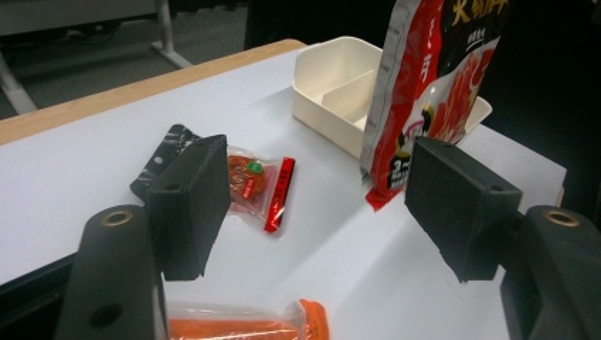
Who's closer to the camera, the surface at x=255, y=64 or the pouch at x=433, y=85?
A) the pouch at x=433, y=85
B) the surface at x=255, y=64
A) the pouch at x=433, y=85
In this image, is the sachet at x=257, y=182 over 460 millimetres away from the camera?
A) No
B) Yes
A) No
what depth is the surface at x=91, y=180 at
A) 1207 millimetres
B) 2352 millimetres
C) 620 millimetres
D) 318 millimetres
D) 318 millimetres
The surface at x=145, y=230 is how far from the camera?
A) 15 millimetres
B) 7 millimetres
C) 32 millimetres
D) 68 millimetres
D) 68 millimetres
Estimate how far the tray at x=340, y=91 lies from the surface at x=166, y=142 in the physical scene.
A) 35 millimetres
B) 237 millimetres
C) 67 millimetres
D) 126 millimetres
B) 237 millimetres
Which has the lower depth value, the surface at x=498, y=24 or the tray at x=340, y=91?
A) the surface at x=498, y=24
B) the tray at x=340, y=91
A) the surface at x=498, y=24
Work out whether the surface at x=322, y=231 or the surface at x=206, y=119 is the more distant one.
A) the surface at x=322, y=231
B) the surface at x=206, y=119
B) the surface at x=206, y=119
Can you tell how far the surface at x=166, y=142 is from the camera?
A) 353 millimetres
B) 754 millimetres
A) 353 millimetres
